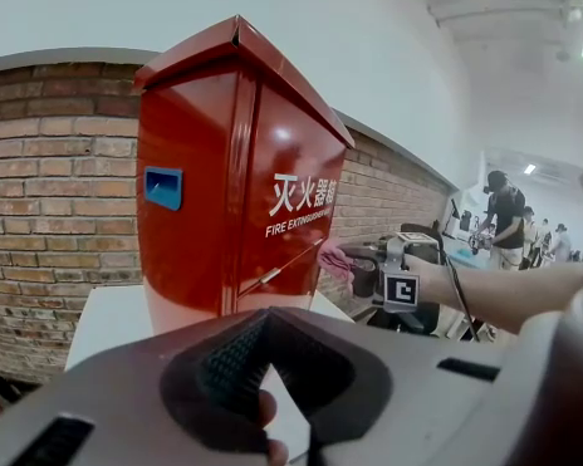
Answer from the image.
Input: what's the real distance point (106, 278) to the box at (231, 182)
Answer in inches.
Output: 27 inches
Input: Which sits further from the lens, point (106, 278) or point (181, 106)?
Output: Point (106, 278)
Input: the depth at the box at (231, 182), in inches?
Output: 5 inches
